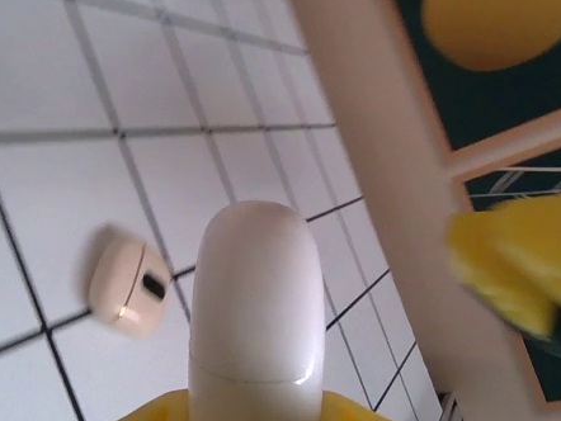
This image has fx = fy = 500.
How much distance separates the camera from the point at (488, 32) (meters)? 0.646 m
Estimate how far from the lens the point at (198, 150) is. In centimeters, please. 39.3 cm
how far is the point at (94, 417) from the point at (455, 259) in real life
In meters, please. 0.189 m
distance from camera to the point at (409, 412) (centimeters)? 56.8 cm
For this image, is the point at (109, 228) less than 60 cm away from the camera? Yes
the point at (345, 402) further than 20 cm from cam No
